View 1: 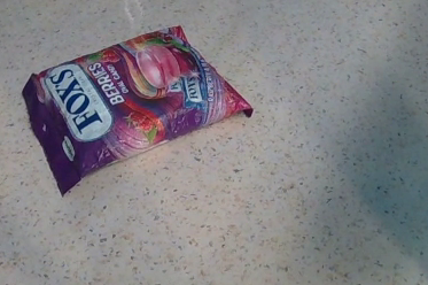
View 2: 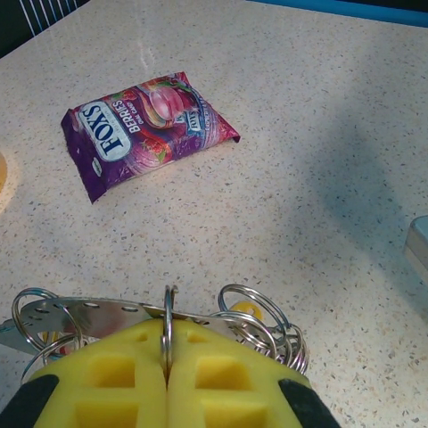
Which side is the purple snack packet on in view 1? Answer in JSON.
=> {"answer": "left"}
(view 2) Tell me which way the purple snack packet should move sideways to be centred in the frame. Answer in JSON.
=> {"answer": "right"}
